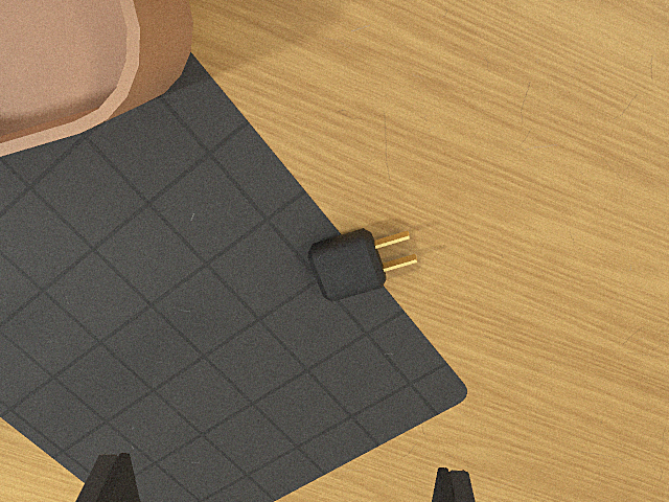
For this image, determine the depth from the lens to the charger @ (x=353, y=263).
About 24.6 cm
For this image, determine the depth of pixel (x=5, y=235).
About 26.7 cm
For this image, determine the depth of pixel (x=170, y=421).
About 31.4 cm
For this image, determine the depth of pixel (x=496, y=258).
About 26.0 cm
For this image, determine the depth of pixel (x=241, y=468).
About 32.7 cm
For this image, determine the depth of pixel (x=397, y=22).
About 21.7 cm
